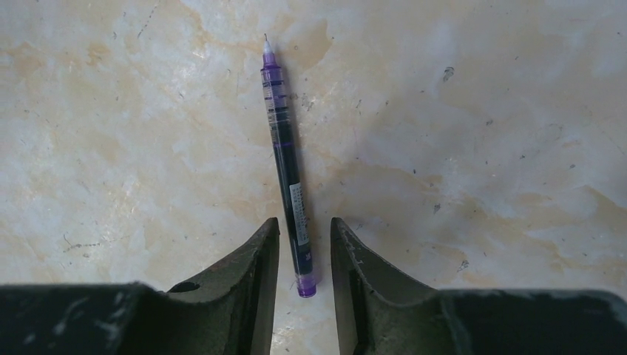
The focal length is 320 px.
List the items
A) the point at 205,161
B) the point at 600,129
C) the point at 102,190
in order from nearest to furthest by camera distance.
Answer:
the point at 600,129
the point at 205,161
the point at 102,190

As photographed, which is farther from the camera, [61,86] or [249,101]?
[61,86]

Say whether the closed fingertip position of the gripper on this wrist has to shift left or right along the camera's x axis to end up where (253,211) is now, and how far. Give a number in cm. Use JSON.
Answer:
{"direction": "left", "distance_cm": 2.7}

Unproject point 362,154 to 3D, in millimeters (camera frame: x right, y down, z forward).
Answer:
(22, -11, 143)

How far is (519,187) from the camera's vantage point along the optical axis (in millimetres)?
131

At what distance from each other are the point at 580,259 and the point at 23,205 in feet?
1.006

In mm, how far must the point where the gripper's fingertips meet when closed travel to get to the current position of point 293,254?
18

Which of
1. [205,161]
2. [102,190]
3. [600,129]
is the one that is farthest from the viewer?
[102,190]

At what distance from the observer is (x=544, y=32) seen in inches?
4.54

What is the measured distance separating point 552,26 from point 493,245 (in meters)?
0.088

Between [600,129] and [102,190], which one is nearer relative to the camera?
[600,129]

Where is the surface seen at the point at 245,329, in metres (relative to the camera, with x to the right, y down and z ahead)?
(-0.014, 0.030, 0.064)

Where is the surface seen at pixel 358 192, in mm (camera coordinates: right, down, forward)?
(20, 6, 148)

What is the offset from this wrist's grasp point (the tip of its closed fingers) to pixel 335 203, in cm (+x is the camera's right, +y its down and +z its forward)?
(1.4, -0.9, 0.3)

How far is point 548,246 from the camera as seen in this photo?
0.134m

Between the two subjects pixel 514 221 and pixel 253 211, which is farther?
pixel 253 211

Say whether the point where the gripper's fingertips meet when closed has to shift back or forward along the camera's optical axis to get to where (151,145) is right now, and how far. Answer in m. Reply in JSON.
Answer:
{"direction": "forward", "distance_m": 0.019}

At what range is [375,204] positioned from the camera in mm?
147

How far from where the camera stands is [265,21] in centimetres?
13.8

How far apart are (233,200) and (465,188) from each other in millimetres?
110

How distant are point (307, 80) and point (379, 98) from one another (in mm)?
33

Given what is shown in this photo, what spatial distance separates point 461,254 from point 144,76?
0.572 feet

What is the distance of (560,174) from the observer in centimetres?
12.6

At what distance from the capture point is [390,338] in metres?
0.052

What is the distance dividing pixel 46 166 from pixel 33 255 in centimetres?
6.9

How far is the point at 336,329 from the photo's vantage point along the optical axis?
17.0 centimetres

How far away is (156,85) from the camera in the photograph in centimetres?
15.8
